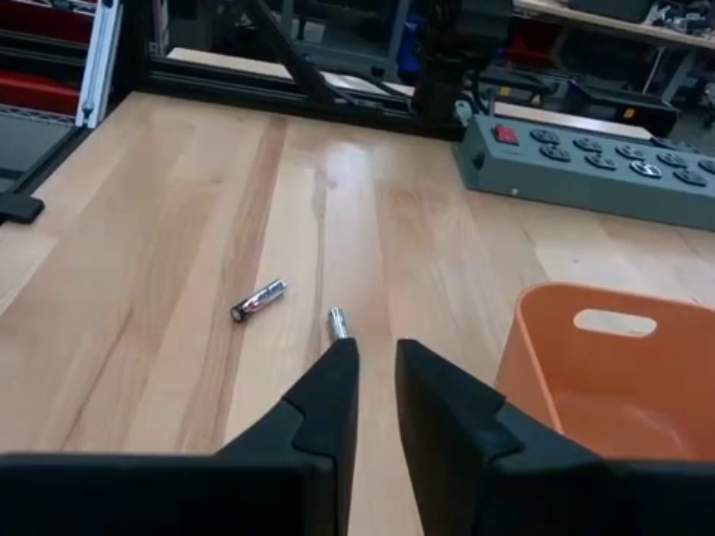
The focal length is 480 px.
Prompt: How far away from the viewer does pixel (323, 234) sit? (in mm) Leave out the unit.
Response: 392

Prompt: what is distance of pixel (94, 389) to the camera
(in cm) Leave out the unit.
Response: 24.3

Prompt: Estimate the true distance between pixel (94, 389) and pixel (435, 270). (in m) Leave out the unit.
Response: 0.250

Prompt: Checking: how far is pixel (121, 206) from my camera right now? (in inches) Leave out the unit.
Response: 14.4

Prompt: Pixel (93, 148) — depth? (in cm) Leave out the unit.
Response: 42.4

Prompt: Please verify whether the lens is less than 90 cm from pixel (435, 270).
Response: Yes

